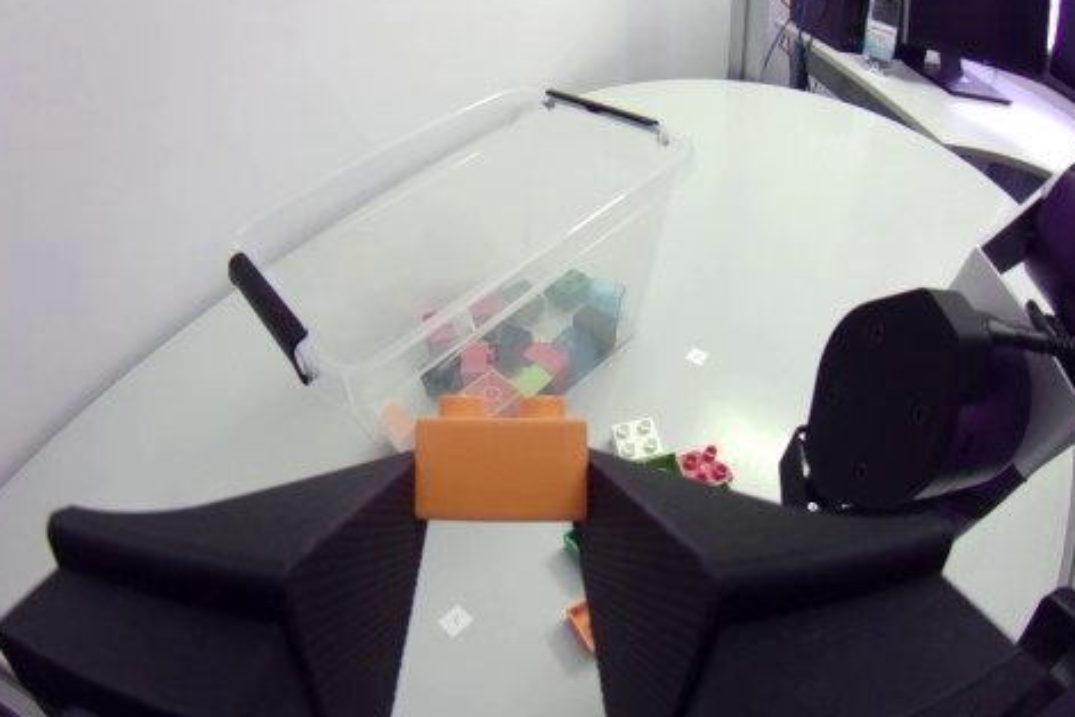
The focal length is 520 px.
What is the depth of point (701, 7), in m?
1.016
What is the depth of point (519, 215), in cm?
47.7
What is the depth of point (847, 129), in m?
0.682
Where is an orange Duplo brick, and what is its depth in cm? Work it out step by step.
Position in the image: (498, 464)
Edges: (416, 457), (585, 457)
Size in pixels = 585 - 416 = 169 px
True size ≈ 3.1 cm
Distance = focal length · true size / size in pixels = 520 · 3.1 / 169 = 9.5 cm
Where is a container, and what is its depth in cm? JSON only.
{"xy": [512, 190], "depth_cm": 45.9}
